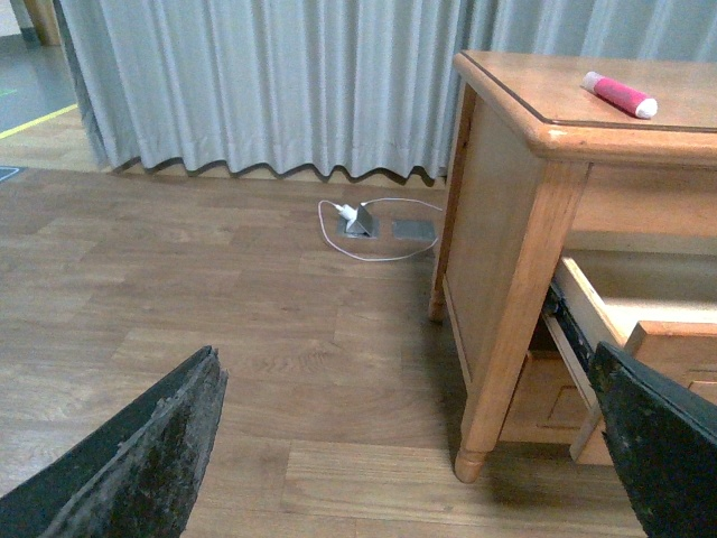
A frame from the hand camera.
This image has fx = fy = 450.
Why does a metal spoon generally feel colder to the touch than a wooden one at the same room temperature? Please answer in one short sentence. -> Metal conducts heat away from the skin faster than wood does.
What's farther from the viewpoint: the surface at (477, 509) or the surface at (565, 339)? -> The surface at (477, 509)
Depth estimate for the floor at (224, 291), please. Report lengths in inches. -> About 41.5 inches
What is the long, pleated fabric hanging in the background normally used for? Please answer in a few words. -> Covering windows or dividing spaces
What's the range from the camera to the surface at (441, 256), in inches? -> About 34.6 inches
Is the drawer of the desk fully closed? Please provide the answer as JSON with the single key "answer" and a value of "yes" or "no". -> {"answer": "no"}
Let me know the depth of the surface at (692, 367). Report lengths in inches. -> About 11.8 inches
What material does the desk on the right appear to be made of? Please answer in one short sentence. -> The desk appears to be made of wood.
